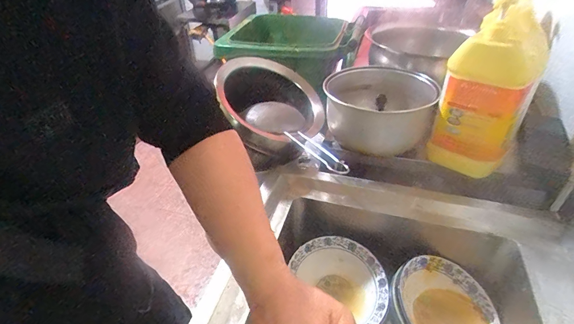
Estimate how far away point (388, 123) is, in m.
0.699
